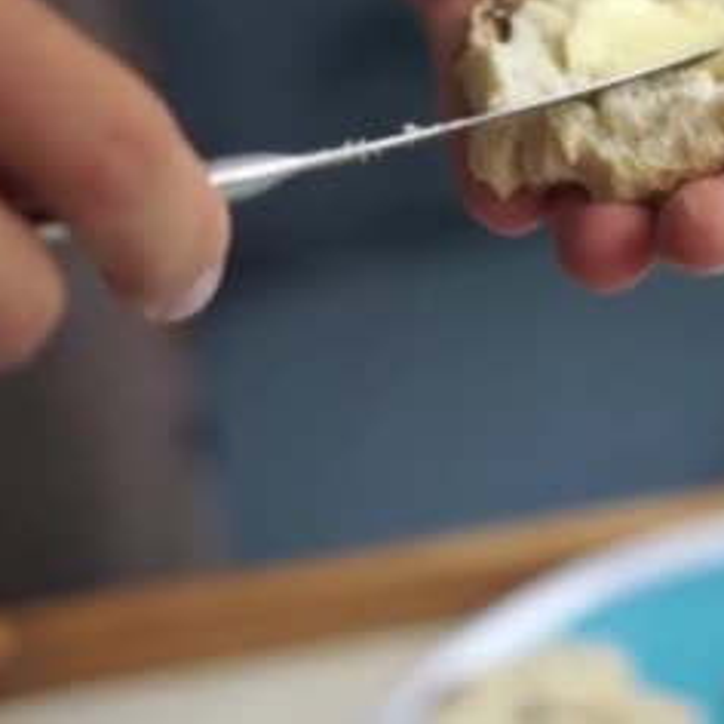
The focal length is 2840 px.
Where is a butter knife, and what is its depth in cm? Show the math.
Pixel: (351, 154)
Endpoints: (38, 228), (719, 50)
Span in the image = sqrt((719 - 38)**2 + (228 - 50)**2) = 704 px
Physical span ~ 13.0 cm
Distance = focal length * physical span / span in the image = 2840 * 13.0 / 704 = 52.4 cm
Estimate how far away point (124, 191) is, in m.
0.478
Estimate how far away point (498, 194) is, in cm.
59.8
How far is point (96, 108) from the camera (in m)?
0.477
